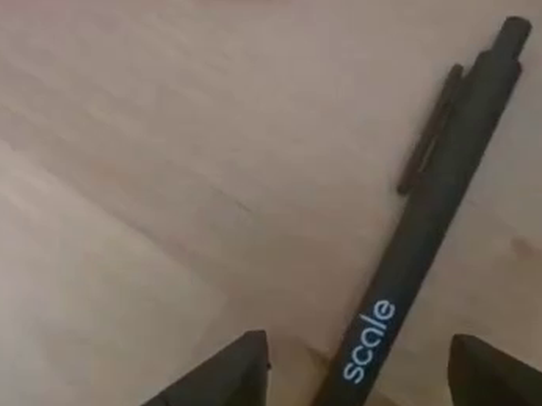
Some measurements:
Determine if the end effector, advanced 0.02 metres along its pointing direction, would still be short of the black pen near column 419, row 237.
A: No B: Yes
A
I need to line up with the black pen near column 419, row 237. How far sideways in m?
right: 0.012 metres
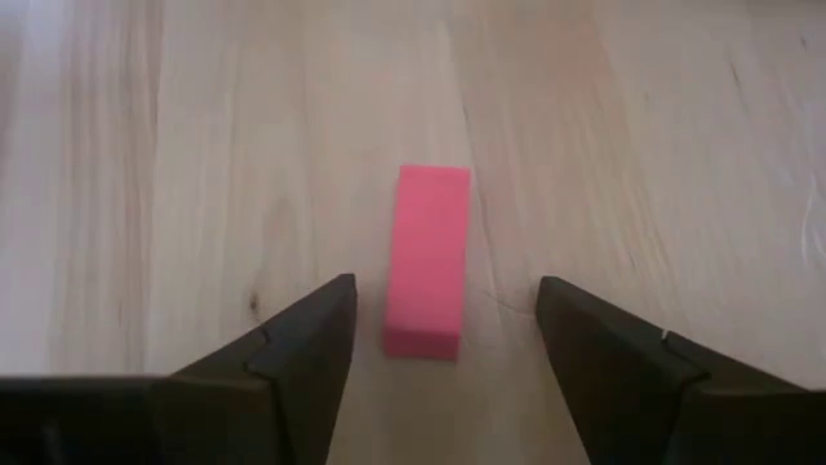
I need to line up with the pink eraser near column 430, row 279. How far sideways in m?
left: 0.006 metres
